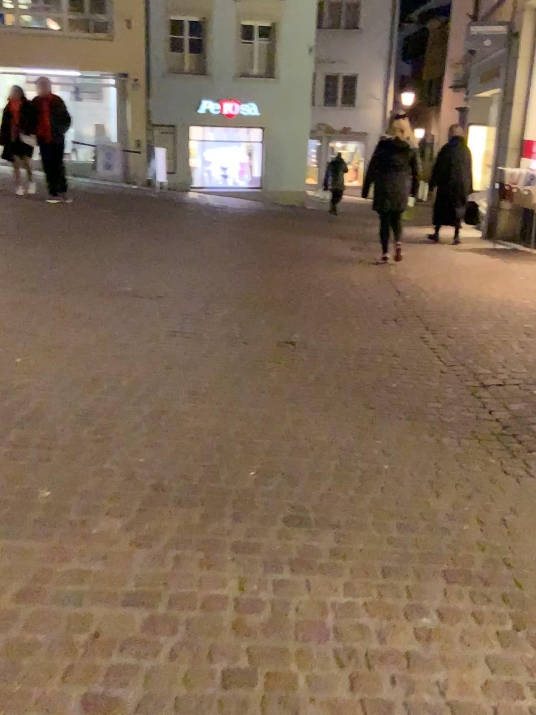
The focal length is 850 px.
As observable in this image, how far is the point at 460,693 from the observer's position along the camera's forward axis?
2.03 m

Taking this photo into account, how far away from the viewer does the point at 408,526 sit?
2932mm

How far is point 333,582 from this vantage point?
251 centimetres

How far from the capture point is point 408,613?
237 centimetres

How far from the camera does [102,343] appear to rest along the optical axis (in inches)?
186

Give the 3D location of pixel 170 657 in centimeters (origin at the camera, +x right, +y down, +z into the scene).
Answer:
(-24, 75, 209)

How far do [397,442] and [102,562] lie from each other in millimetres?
1639

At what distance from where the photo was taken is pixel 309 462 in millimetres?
3425

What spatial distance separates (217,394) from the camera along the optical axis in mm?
4141

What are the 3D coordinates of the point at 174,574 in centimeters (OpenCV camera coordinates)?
(-28, 64, 249)

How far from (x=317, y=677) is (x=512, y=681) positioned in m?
0.49

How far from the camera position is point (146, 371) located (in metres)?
4.38

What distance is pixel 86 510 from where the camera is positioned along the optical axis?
9.39 ft

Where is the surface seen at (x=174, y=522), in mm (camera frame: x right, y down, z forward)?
(-314, 553, 2824)
